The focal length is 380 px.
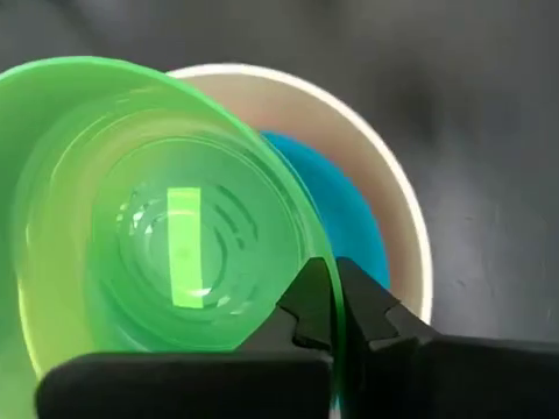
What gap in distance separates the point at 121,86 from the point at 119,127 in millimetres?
22

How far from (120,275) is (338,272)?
10.2 centimetres

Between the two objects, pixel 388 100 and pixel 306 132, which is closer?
pixel 306 132

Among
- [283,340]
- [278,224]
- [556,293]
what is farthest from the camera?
[556,293]

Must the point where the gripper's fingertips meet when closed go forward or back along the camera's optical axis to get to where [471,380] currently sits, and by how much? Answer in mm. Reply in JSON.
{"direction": "back", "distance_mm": 74}

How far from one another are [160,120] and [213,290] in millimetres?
68

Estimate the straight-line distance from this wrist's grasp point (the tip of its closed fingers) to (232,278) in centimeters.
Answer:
4.9

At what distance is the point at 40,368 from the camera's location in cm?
14.0

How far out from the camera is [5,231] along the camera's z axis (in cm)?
14.0

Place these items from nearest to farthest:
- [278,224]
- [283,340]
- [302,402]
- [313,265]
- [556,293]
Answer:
[302,402] < [283,340] < [313,265] < [278,224] < [556,293]

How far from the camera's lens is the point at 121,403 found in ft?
0.114

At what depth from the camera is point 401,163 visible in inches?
10.17

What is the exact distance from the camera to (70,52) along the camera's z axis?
0.356 m

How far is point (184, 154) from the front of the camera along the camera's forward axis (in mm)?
141

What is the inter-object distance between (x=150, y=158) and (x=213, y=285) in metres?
0.055

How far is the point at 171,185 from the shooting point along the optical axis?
14.6 cm

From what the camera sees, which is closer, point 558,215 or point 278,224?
point 278,224

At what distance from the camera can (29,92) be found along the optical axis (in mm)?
114

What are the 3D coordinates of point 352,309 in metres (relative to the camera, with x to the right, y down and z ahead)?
(0.014, 0.019, 0.073)

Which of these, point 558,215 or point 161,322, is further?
point 558,215

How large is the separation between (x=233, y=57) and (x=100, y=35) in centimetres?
14.2

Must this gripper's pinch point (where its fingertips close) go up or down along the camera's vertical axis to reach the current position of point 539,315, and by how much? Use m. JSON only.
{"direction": "down", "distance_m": 0.042}

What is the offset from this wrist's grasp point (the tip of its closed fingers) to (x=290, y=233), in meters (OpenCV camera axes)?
(-0.007, -0.010, 0.031)

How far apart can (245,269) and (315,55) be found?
21.1 centimetres

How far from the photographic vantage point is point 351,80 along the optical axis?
0.927ft

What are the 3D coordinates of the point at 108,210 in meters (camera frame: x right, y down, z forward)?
(-0.069, 0.000, 0.151)

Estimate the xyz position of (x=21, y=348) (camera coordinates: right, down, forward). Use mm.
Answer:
(-97, 52, 140)
